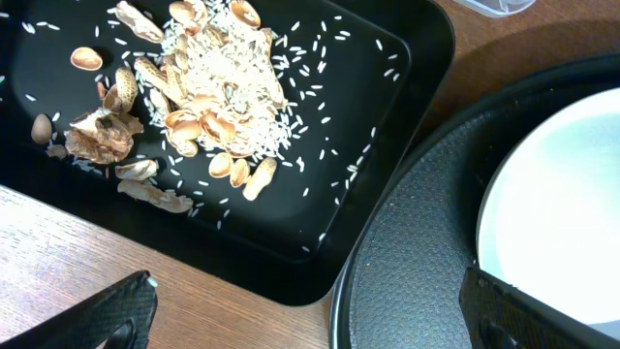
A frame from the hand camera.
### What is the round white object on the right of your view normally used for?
It looks like a plate, which is normally used for serving food.

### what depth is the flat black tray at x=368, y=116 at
20.7 centimeters

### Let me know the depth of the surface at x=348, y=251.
18.7 centimeters

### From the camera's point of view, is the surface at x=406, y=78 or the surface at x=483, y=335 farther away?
the surface at x=406, y=78

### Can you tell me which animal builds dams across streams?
Beavers build dams across streams using branches and mud.

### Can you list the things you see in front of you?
I see a black rectangular tray holding peanut shells and white rice-like grains, a round black textured tray, a white plate and part of a clear plastic object.

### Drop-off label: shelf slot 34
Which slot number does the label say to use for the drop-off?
Slot 34.

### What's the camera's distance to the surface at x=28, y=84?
20.2 centimeters

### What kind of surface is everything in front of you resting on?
A brown wooden surface.

